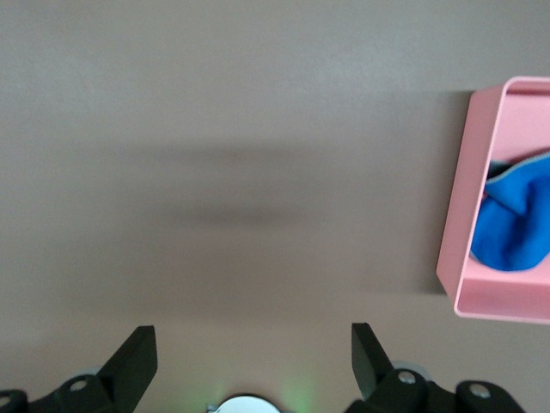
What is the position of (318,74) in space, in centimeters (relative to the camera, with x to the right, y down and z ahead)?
(6.2, -19.9, 49.4)

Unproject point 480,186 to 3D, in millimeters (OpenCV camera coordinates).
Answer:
(266, -28, 430)

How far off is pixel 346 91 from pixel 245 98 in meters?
0.154

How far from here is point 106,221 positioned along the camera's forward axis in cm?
59.4

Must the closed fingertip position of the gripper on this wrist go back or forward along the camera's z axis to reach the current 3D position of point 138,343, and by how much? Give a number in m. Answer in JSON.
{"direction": "back", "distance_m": 0.033}

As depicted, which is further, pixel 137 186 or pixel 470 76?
pixel 137 186

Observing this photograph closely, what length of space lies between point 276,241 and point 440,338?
35.2 cm

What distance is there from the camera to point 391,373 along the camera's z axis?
4.19 inches

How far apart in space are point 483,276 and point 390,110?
32.6 cm

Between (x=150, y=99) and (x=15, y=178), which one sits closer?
(x=150, y=99)

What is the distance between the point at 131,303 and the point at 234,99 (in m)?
0.432

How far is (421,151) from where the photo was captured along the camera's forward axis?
51.3 centimetres

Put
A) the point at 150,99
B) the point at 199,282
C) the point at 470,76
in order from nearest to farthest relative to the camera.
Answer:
the point at 470,76
the point at 150,99
the point at 199,282

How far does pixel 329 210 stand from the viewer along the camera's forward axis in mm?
553

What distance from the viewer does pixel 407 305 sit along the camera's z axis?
59.0 centimetres

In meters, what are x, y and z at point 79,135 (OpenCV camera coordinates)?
(-0.330, -0.121, 0.552)

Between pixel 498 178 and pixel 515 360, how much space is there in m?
0.362

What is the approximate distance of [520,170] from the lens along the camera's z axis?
1.567ft

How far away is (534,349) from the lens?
595 mm

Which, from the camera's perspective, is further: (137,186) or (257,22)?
(137,186)

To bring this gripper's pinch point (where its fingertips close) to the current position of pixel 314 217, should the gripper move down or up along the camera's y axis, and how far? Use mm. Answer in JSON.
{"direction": "up", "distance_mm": 44}

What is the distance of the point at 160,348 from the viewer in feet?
2.188

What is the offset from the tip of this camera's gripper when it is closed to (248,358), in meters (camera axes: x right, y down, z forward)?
(-0.045, 0.237, 0.491)

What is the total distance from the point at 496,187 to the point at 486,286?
17.3 centimetres

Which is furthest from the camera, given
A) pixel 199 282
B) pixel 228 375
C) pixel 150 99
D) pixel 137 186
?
pixel 228 375

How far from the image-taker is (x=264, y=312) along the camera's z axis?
0.621 metres

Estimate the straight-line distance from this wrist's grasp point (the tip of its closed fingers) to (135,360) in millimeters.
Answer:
57
